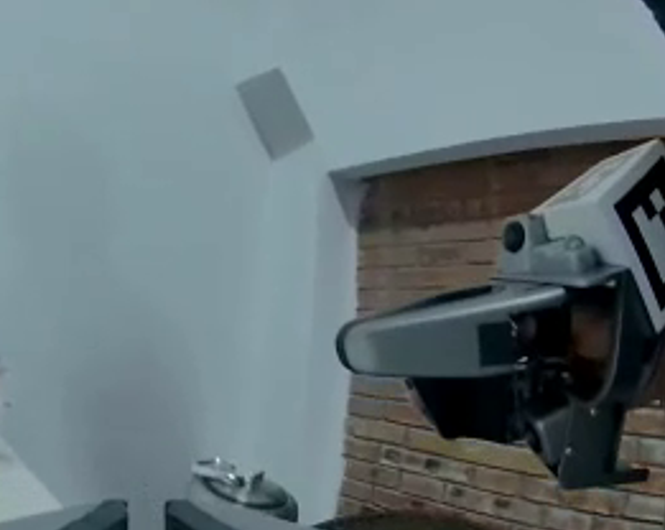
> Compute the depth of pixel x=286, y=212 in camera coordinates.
approx. 41.9 inches
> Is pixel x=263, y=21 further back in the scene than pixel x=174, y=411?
yes
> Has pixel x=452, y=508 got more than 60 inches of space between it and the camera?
no
